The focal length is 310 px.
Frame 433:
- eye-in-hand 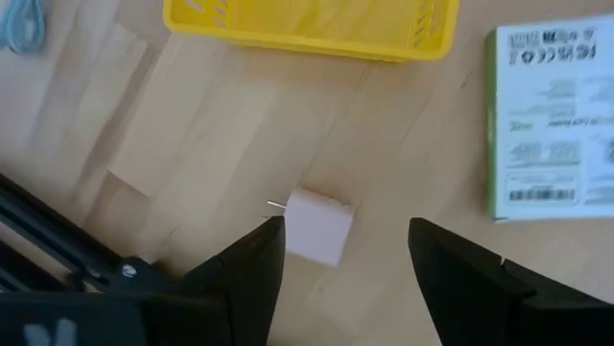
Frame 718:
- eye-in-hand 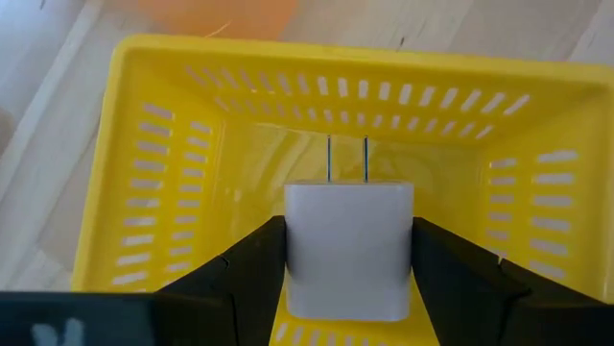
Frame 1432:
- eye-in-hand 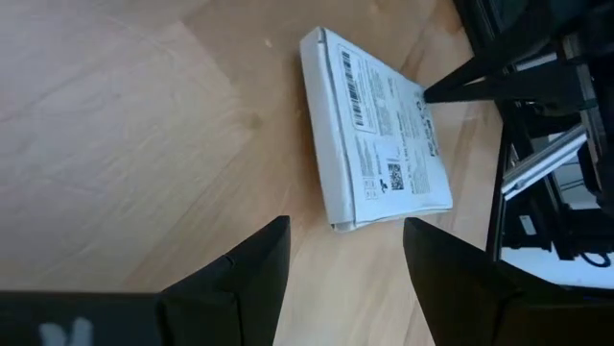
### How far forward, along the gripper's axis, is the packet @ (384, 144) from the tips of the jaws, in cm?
Roughly 5 cm ahead of the tips.

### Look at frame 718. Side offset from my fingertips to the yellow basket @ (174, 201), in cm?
It's 7 cm left.

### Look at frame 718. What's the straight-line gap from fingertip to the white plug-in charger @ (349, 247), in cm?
It's 1 cm.

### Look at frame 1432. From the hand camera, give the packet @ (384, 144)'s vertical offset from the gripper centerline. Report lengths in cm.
Jog 2 cm up.

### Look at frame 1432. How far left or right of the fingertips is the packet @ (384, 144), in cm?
Best guess: 3 cm right.

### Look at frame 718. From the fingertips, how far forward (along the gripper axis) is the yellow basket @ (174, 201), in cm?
Around 2 cm to go.

